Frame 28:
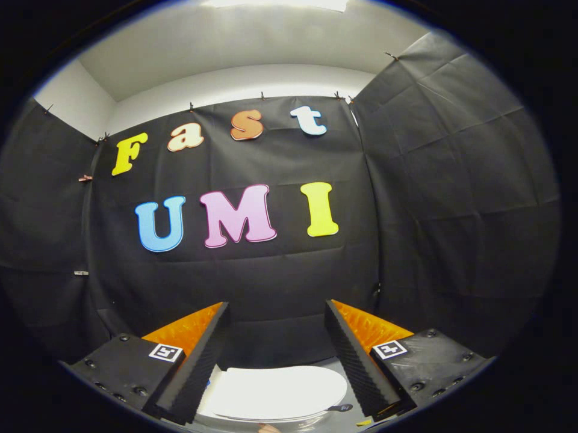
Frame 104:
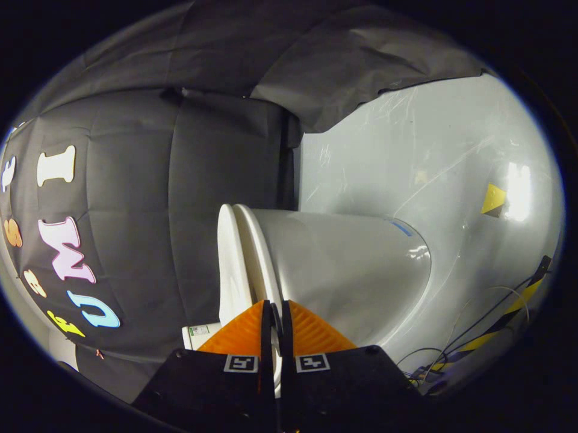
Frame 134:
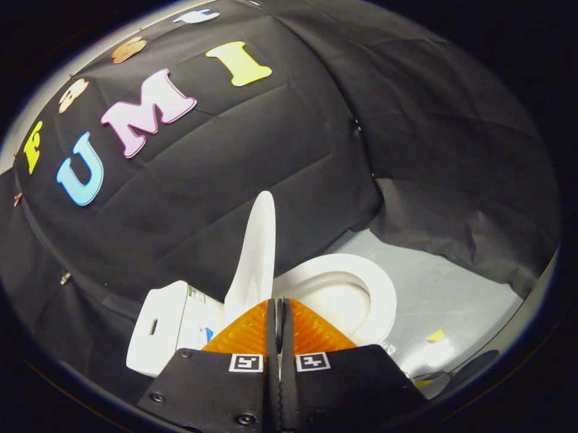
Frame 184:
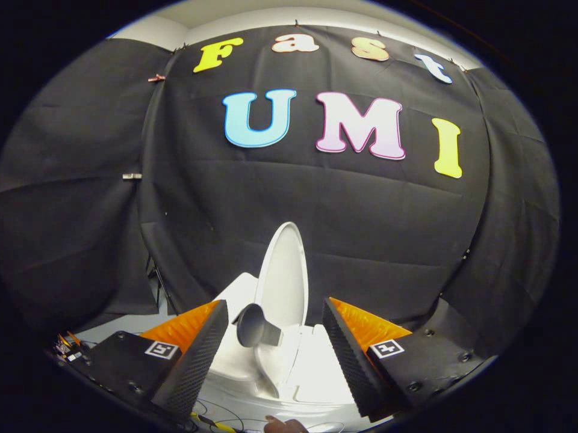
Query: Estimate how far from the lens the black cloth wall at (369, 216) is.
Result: 71.8 cm
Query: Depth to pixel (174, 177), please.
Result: 81.1 cm
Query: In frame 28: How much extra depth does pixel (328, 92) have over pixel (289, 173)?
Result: 28.2 cm
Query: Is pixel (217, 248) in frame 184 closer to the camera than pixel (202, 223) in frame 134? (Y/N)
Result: N
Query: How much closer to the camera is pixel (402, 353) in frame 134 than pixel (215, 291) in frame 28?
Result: 44.6 cm
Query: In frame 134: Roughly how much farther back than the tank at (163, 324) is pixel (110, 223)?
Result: 26.6 cm
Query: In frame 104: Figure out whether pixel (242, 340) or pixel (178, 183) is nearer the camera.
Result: pixel (242, 340)
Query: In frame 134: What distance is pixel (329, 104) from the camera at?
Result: 66.3 cm
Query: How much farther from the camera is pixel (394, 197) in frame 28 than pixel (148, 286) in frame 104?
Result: 29.9 cm
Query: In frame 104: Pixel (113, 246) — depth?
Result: 52.9 cm
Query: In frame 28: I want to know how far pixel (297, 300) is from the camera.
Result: 86.4 cm
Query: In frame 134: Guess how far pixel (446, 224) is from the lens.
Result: 65.1 cm
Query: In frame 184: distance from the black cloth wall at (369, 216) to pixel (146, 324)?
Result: 146.7 cm
